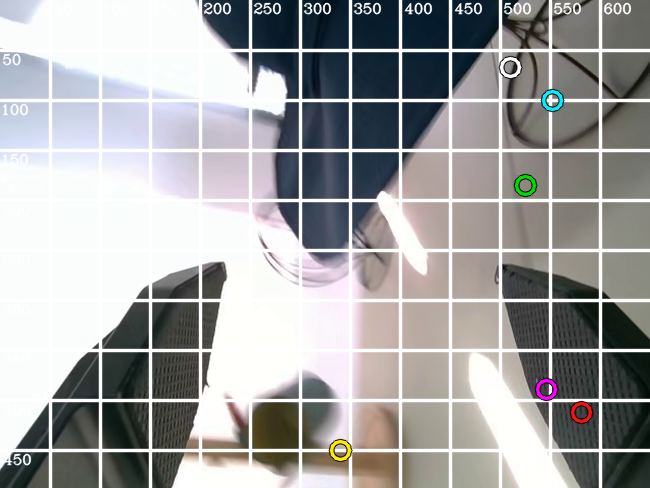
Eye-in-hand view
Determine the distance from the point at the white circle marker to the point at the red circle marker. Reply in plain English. Looks like 405mm.
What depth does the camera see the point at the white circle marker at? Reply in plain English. I'd say 392mm.
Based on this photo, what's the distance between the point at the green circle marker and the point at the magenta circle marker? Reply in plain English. About 282mm, straight-line.
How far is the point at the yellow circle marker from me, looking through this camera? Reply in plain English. Maybe 512mm.
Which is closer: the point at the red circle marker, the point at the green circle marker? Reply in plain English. The point at the red circle marker sits closer.
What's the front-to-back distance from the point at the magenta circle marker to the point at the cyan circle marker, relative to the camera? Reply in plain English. Close to 236mm.
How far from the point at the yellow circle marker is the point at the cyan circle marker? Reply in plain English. Looks like 457mm.
